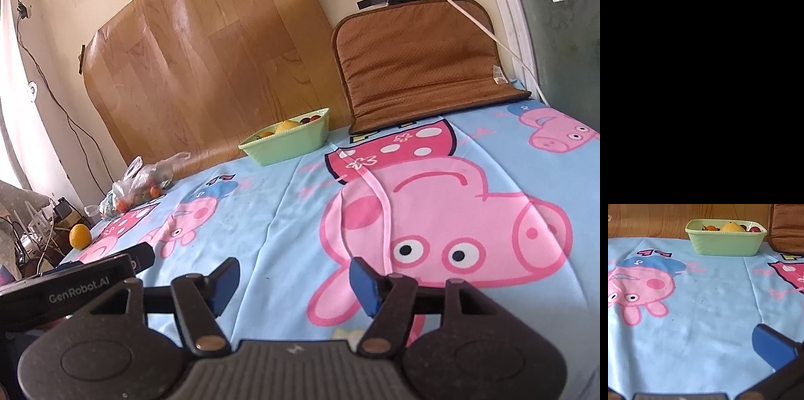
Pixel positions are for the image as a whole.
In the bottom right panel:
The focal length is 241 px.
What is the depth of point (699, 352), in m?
0.239
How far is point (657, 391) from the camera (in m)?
0.195
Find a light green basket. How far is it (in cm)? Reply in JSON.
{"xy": [726, 244], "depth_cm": 48.0}
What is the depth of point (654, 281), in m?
0.387
